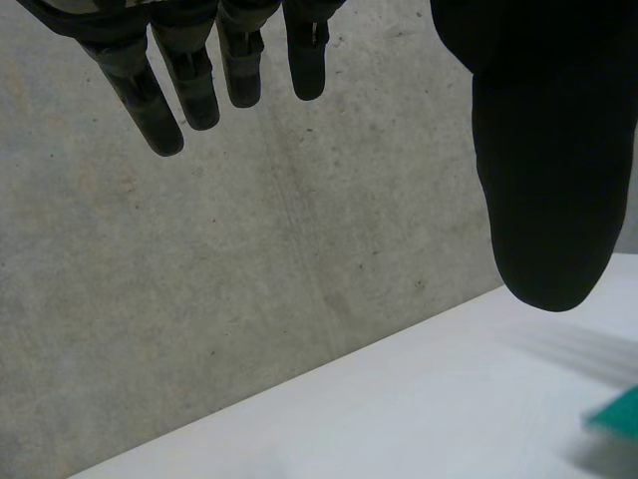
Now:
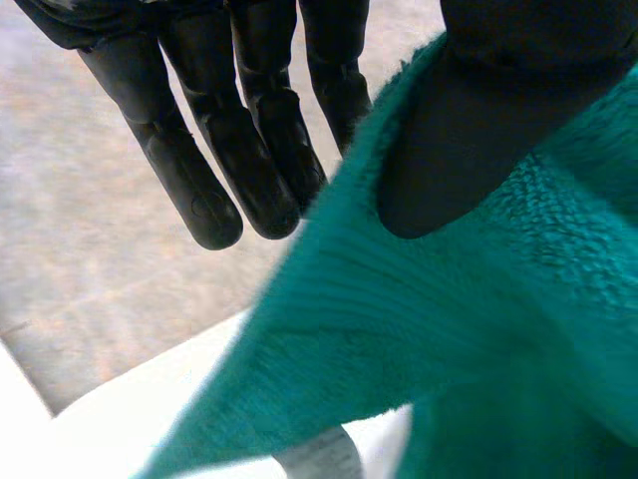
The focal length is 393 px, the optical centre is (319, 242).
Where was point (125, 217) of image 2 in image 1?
[107, 317]
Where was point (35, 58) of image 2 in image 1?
[49, 173]
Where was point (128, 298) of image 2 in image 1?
[97, 395]
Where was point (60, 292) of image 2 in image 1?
[32, 386]
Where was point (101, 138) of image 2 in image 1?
[96, 244]
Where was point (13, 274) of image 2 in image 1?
out of view
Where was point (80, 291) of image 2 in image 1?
[52, 386]
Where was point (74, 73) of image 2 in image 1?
[81, 187]
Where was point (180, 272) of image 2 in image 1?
[152, 373]
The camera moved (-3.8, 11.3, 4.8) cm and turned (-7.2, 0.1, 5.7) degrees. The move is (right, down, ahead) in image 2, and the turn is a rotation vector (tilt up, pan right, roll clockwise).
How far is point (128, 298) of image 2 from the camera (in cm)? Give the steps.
Match in image 1: (97, 395)
Lens distortion: small
Corrected for the turn = (97, 395) rotated by (7.2, -0.1, -5.7) degrees = (119, 361)
Shift in y = 361 - 298 = 63 px
Pixels from centre = 361 - 242 = 119 px
Depth = (focal length × move down - pixels from centre × move ahead) / shift = (393 × 11.3 - 119 × 4.8) / 63 = (4440.9 - 571.2) / 63 = 3869.7 / 63 = 61.4 cm
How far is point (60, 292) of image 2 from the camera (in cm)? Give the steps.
Match in image 1: (32, 386)
Lens distortion: small
Corrected for the turn = (32, 386) rotated by (7.2, -0.1, -5.7) degrees = (55, 359)
Shift in y = 359 - 292 = 67 px
Pixels from centre = 359 - 242 = 117 px
Depth = (focal length × move down - pixels from centre × move ahead) / shift = (393 × 11.3 - 117 × 4.8) / 67 = (4440.9 - 561.6) / 67 = 3879.3 / 67 = 57.9 cm
